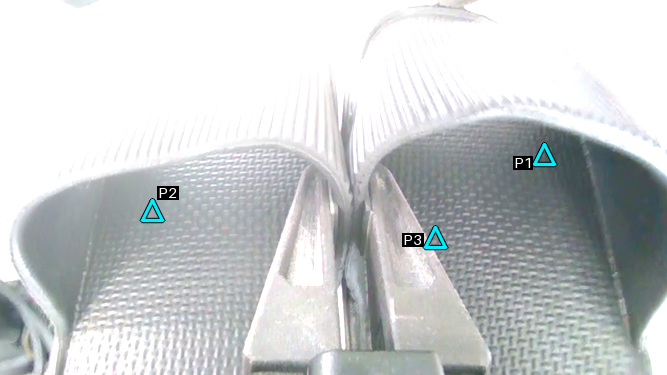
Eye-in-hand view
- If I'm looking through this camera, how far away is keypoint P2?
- 12.3 cm.
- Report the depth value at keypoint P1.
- 13.4 cm.
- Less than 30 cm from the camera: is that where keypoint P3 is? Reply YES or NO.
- YES.
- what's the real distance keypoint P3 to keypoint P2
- 9.4 cm.
